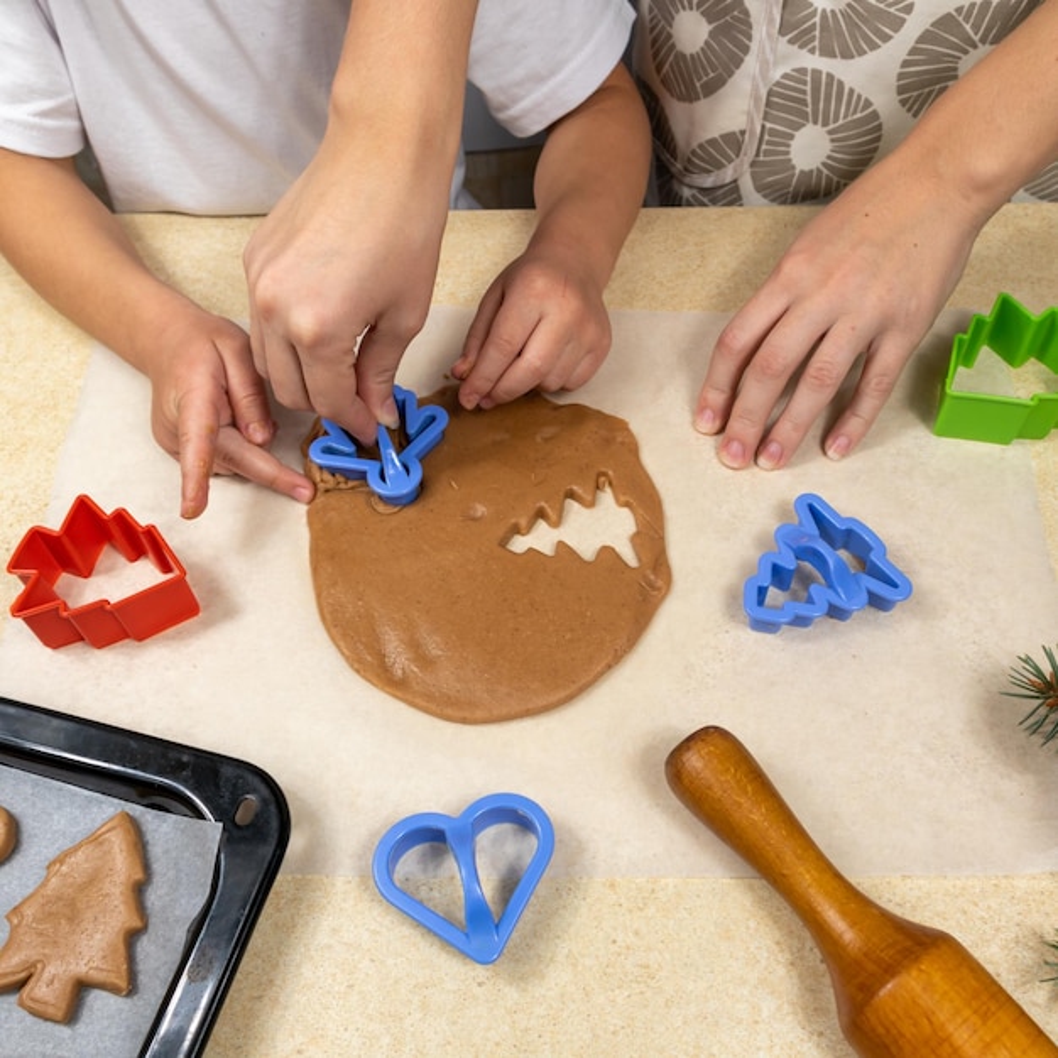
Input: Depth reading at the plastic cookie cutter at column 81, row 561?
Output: 89.5 cm
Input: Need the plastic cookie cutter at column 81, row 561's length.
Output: 10.5 cm
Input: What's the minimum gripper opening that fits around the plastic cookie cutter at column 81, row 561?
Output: 7.3 cm
